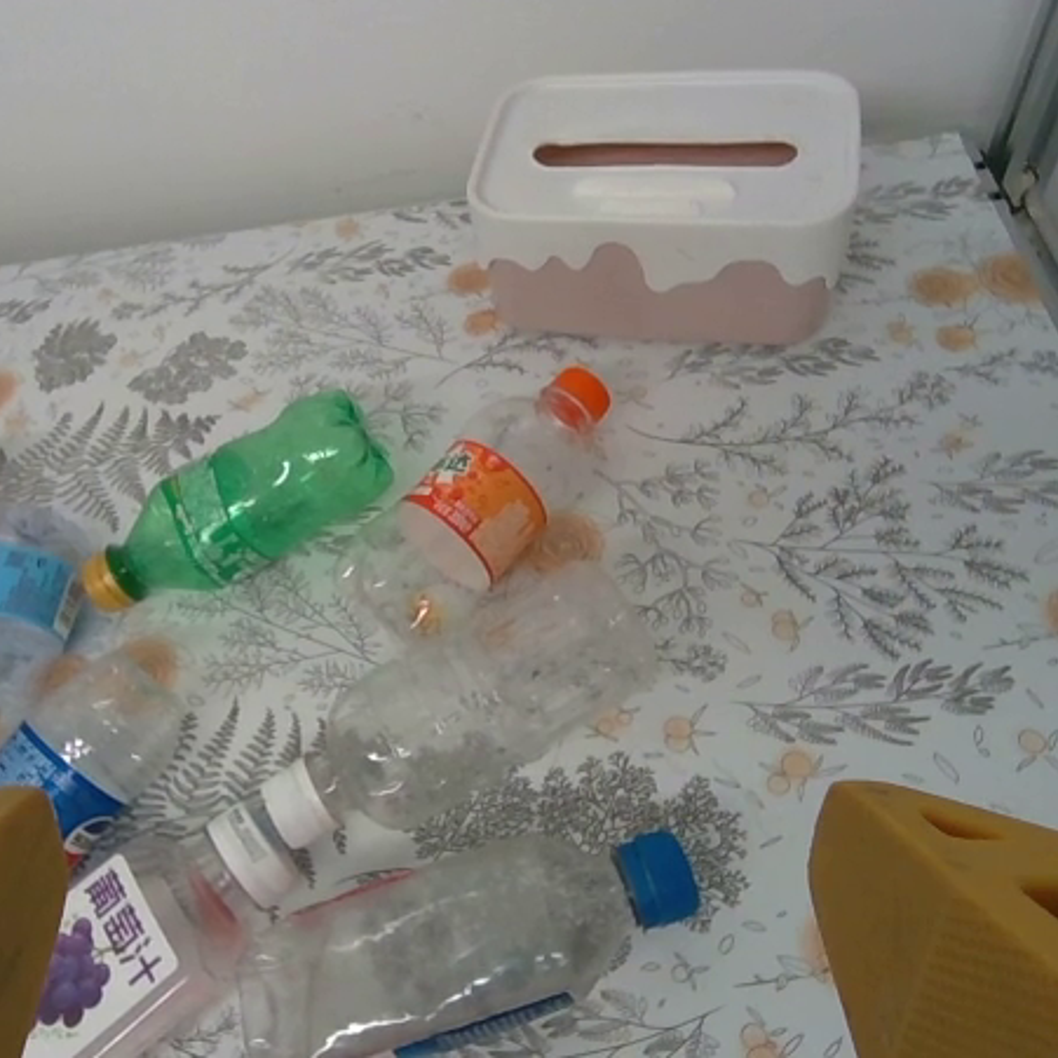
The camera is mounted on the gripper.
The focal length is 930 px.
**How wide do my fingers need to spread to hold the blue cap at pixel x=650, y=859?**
2.4 cm

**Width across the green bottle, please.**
5.7 cm

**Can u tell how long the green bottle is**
15.9 cm

